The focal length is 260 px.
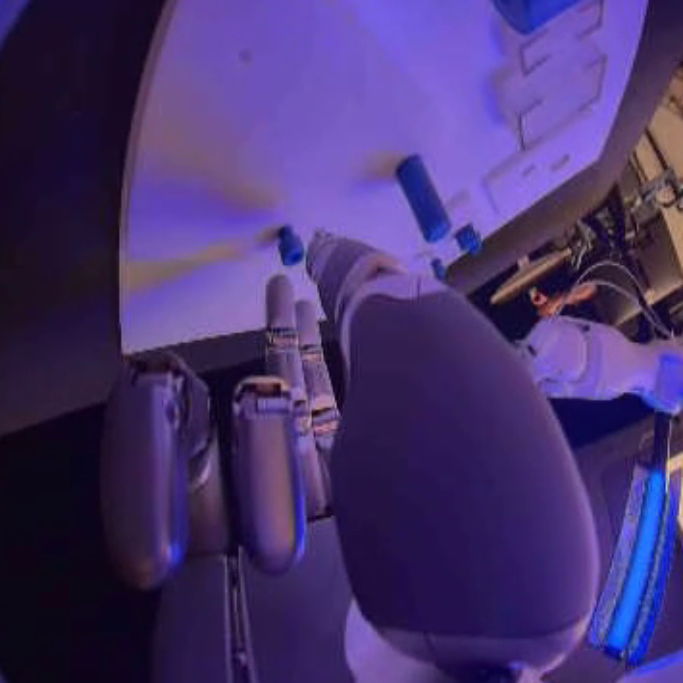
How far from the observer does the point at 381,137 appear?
0.388ft

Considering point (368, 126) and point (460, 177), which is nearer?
point (368, 126)

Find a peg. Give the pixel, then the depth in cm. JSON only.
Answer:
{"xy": [424, 197], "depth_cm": 12.1}

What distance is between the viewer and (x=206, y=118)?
2.97 inches

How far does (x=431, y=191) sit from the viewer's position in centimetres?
12.1

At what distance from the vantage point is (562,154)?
16.9 cm

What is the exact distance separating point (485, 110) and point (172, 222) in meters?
0.177

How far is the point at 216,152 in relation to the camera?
0.293ft

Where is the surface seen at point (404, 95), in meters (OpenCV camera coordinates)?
(0.027, -0.093, 0.099)

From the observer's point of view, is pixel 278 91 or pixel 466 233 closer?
pixel 278 91

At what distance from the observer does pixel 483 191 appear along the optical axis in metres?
0.198

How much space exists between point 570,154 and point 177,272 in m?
0.352

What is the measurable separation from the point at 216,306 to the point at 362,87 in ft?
0.519

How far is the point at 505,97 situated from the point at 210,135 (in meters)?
0.153

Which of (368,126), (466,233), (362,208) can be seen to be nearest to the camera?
(368,126)

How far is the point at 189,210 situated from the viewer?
105mm

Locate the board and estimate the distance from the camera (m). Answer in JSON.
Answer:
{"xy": [303, 75], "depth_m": 0.078}

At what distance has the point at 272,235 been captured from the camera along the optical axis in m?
0.152

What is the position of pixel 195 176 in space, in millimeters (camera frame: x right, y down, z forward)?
(-62, -56, 93)
